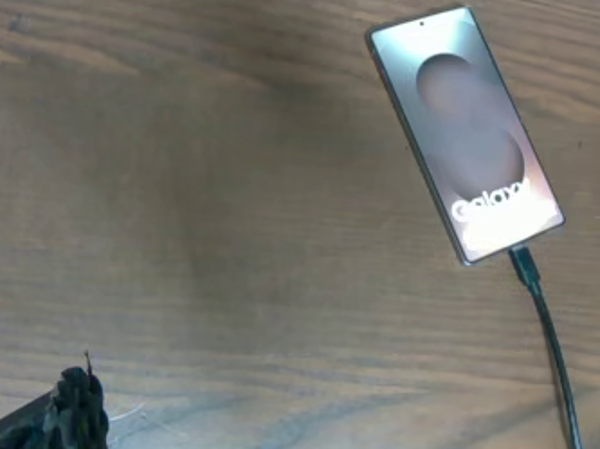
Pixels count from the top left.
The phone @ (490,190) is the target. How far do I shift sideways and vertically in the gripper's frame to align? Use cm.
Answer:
right 6.9, down 7.7
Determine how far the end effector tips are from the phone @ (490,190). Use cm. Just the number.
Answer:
29.2
